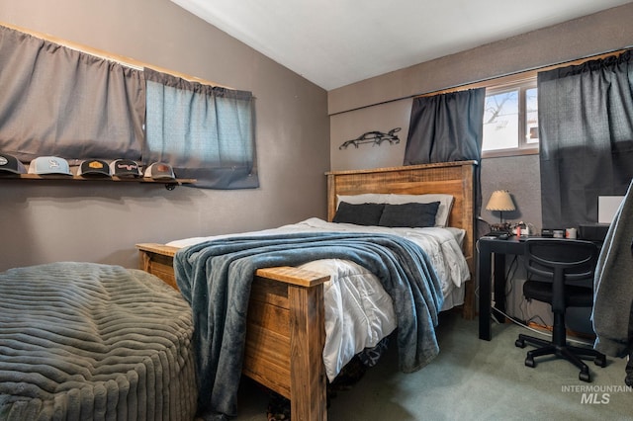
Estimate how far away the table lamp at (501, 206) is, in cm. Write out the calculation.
Edges: (493, 191), (513, 211)
Real span ≈ 23.7 cm
Span in pixels = √((513 − 493)² + (211 − 191)²) = 28 px
Focal length ≈ 300 px
Depth = focal length × real span ÷ span in pixels = 300 × 23.7 ÷ 28 = 253.9 cm
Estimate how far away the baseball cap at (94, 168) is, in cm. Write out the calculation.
Edges: (77, 171), (110, 171)
Real span ≈ 21.0 cm
Span in pixels = 110 − 77 = 33 px
Depth = focal length × real span ÷ span in pixels = 300 × 21.0 ÷ 33 = 190.9 cm
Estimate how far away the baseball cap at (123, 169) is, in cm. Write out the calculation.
Edges: (110, 168), (140, 168)
Real span ≈ 20.8 cm
Span in pixels = 140 − 110 = 30 px
Depth = focal length × real span ÷ span in pixels = 300 × 20.8 ÷ 30 = 208.0 cm
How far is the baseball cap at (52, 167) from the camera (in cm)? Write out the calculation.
Edges: (29, 165), (69, 166)
Real span ≈ 24.3 cm
Span in pixels = √((69 − 29)² + (166 − 165)²) = 40 px
Depth = focal length × real span ÷ span in pixels = 300 × 24.3 ÷ 40 = 182.2 cm
